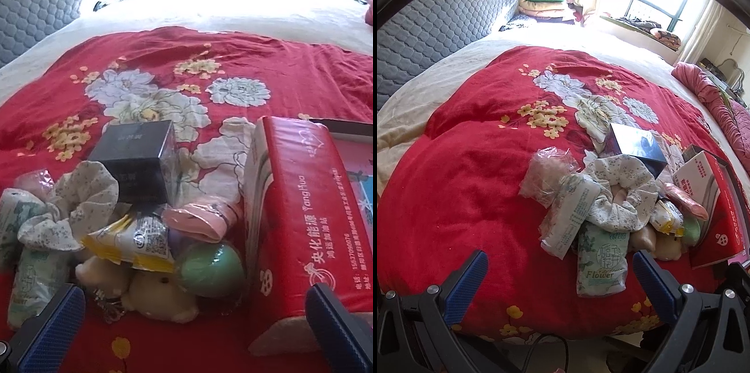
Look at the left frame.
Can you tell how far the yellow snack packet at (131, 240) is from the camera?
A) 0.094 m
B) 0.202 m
B)
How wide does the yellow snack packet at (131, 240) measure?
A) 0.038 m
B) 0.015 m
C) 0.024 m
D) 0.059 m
D)
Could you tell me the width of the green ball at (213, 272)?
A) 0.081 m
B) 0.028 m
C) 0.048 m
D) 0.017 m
C)
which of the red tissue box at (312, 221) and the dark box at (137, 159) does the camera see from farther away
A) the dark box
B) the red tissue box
A)
